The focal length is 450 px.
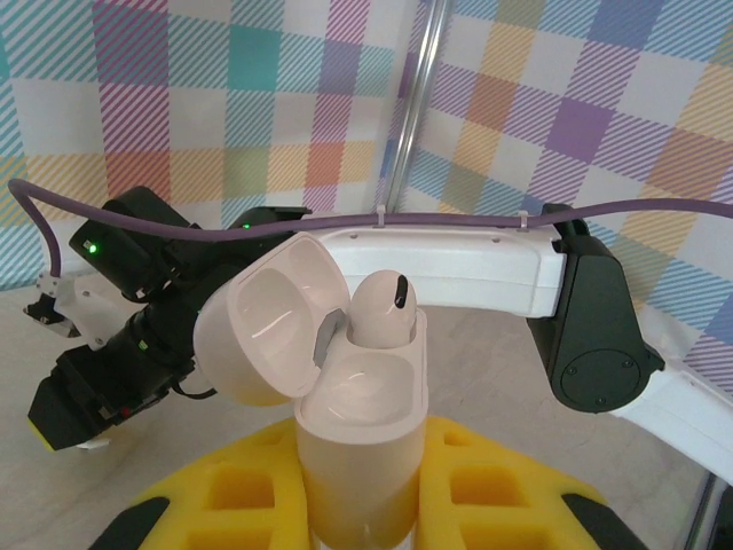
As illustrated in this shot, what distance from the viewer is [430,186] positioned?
3.276ft

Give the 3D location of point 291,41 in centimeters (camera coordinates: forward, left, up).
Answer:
(70.7, 10.8, 37.1)

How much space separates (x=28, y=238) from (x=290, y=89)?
1.454ft

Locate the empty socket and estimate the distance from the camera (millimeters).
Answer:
(364, 384), 77 millimeters

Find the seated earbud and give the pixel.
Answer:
(384, 309)

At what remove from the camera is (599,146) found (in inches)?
29.10

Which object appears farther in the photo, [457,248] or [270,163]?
[270,163]

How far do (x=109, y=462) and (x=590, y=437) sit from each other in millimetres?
532

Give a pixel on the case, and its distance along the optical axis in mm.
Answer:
(361, 458), 62 mm

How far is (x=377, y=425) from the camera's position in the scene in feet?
0.219

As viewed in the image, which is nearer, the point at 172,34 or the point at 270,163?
the point at 172,34

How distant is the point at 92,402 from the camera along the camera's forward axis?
33.9cm

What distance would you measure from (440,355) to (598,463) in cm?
22.7

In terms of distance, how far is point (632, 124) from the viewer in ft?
2.292

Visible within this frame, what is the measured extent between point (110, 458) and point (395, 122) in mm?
812

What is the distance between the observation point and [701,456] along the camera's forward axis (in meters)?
0.340

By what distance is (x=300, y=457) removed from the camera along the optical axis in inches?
2.75

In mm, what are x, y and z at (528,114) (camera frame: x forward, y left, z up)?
(811, -306, 295)

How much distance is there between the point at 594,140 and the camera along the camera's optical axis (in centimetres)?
74.1

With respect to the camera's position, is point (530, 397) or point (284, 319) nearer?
point (284, 319)
